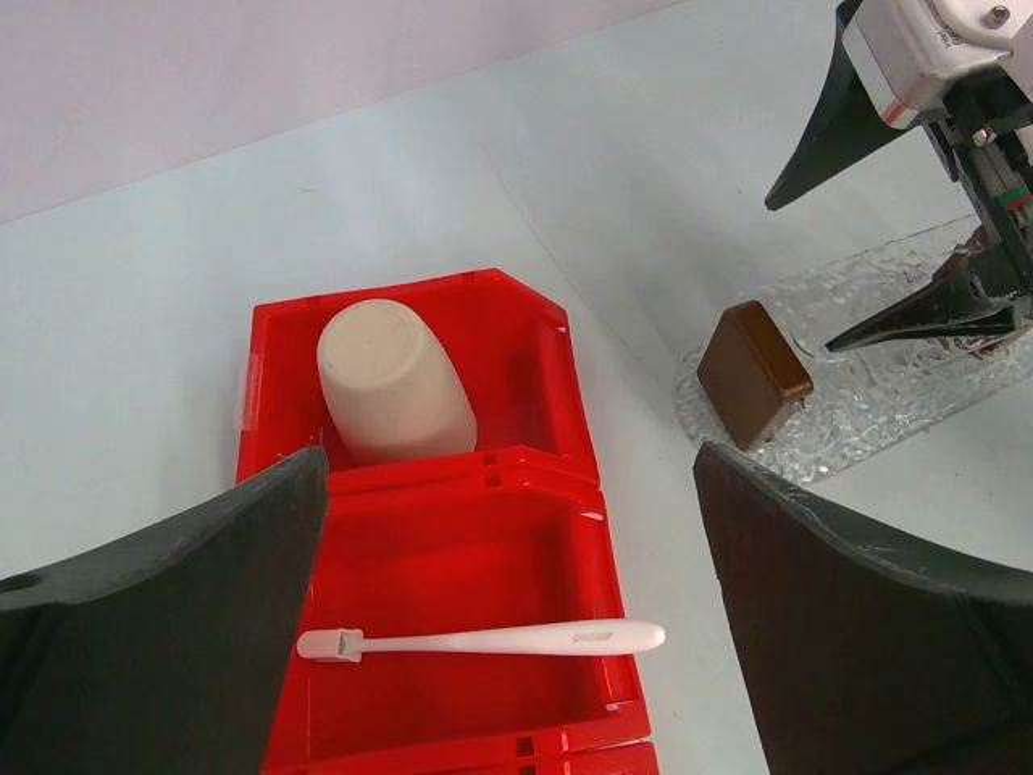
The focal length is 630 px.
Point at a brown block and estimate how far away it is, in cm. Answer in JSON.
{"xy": [754, 380], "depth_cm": 33.4}
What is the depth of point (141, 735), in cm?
7.6
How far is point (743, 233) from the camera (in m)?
0.459
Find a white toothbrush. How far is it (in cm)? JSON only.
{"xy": [598, 636], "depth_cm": 27.6}
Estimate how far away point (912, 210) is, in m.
0.462
